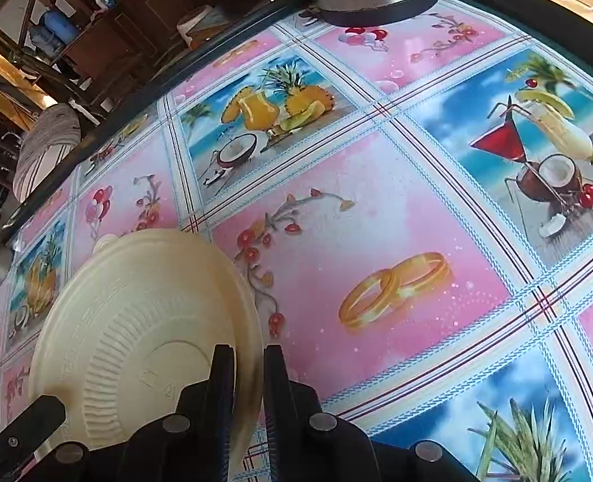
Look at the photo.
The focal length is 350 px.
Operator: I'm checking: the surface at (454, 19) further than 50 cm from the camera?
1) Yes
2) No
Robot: 2)
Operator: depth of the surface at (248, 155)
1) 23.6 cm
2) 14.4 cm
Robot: 1)
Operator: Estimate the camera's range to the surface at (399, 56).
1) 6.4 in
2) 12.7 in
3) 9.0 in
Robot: 3)
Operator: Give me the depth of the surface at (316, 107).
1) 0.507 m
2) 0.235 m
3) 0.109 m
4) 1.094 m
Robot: 2)
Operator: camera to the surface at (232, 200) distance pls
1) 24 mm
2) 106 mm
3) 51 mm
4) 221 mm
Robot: 4)
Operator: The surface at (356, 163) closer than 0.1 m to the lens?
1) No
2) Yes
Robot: 1)
